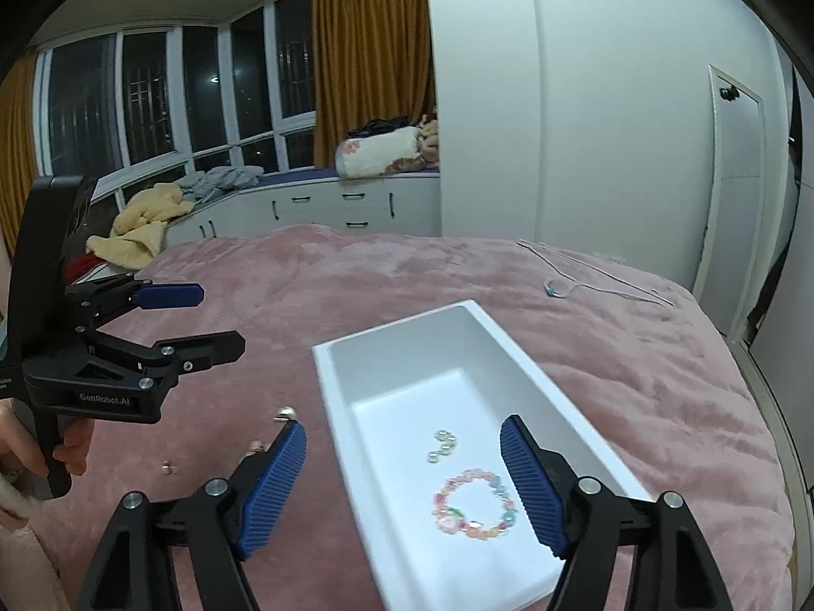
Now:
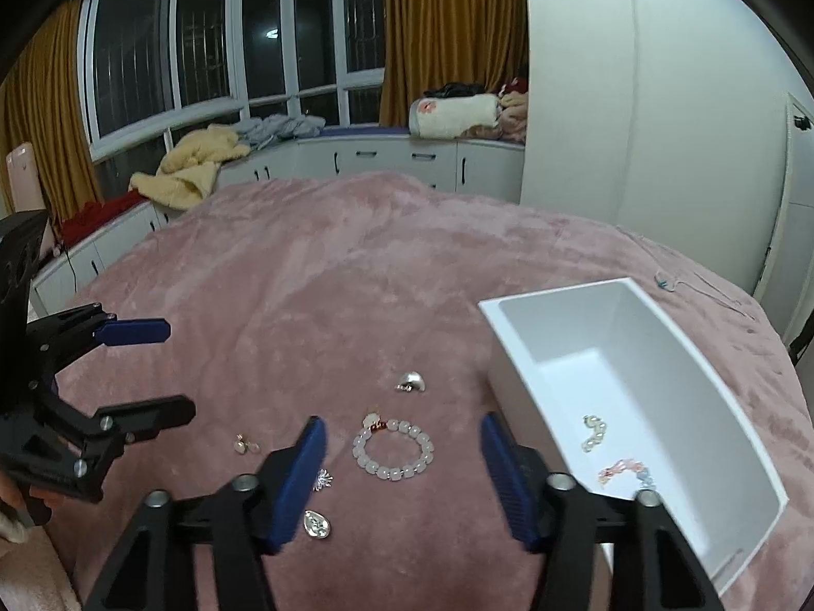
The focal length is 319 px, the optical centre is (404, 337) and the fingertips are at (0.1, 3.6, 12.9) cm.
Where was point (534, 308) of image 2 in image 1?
[367, 344]
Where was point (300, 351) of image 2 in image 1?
[207, 396]
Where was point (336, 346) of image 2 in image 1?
[233, 390]
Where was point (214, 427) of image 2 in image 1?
[149, 457]
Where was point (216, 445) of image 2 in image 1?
[151, 469]
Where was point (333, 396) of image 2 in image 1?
[228, 429]
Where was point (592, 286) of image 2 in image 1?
[434, 313]
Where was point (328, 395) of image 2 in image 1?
[224, 428]
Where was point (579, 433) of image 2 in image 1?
[427, 447]
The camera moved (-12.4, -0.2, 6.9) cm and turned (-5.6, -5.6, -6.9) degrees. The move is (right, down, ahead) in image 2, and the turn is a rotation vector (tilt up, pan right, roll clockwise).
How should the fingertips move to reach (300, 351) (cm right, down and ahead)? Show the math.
Same point in image 1: (207, 396)
Lens distortion: too large to triangulate
Estimated depth ≈ 32.4 cm
Right of the camera ≈ -11.0 cm
Down from the camera ≈ 1.5 cm
Offset = (right, down, depth) − fingertips = (-11.0, 1.5, 32.4) − (0.1, 3.6, 12.9) = (-11.1, -2.1, 19.5) cm
Between the fingers? no
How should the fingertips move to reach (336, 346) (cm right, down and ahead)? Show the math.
Same point in image 1: (233, 390)
Lens distortion: too large to triangulate
Estimated depth ≈ 33.4 cm
Right of the camera = (x − centre x) × depth ÷ focal length = (336 − 404) × 33.4 ÷ 319 = -7.1 cm
Down from the camera = (y − centre y) × depth ÷ focal length = (346 − 337) × 33.4 ÷ 319 = 0.9 cm
Offset = (right, down, depth) − fingertips = (-7.1, 0.9, 33.4) − (0.1, 3.6, 12.9) = (-7.2, -2.7, 20.5) cm
Between the fingers? no
